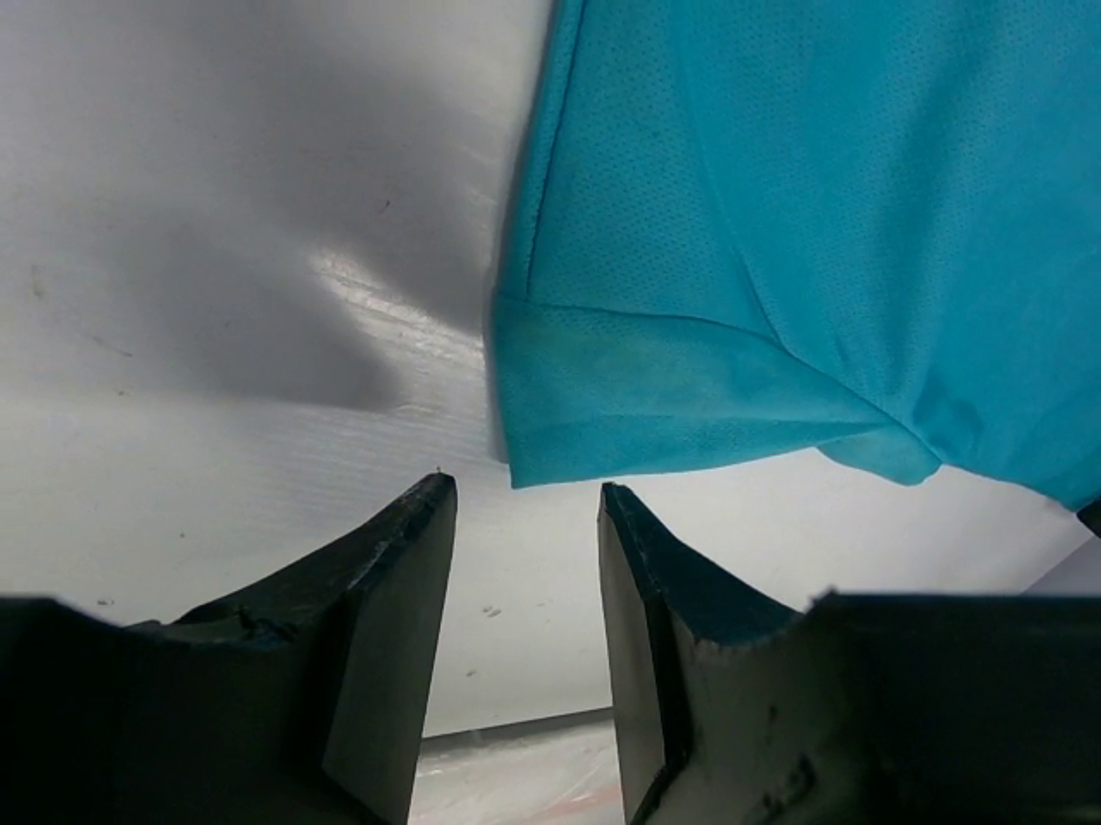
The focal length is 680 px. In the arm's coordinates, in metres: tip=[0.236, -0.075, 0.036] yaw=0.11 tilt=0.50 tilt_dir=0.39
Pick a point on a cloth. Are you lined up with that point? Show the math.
Cloth: pixel (809, 222)
Going straight down, the gripper lands at: (472, 415)
Error right in the image ≈ 0.088 m
Error up in the image ≈ 0.037 m
Image right, in the arm's axes = (cos(yaw), sin(yaw)) = (cos(0.11), sin(0.11)) = (0.994, 0.110)
Image up, in the arm's axes = (-sin(yaw), cos(yaw)) = (-0.110, 0.994)
Move = error right × image right + error up × image up = 0.088 × (0.994, 0.110) + 0.037 × (-0.110, 0.994) = (0.083, 0.046) m
Goal = tip + move = (0.236, -0.075) + (0.083, 0.046) = (0.319, -0.029) m
Distance to move = √(0.083² + 0.046²) = 0.095 m
Lined up (within 0.02 m)? 0.095 ≥ 0.02, so no
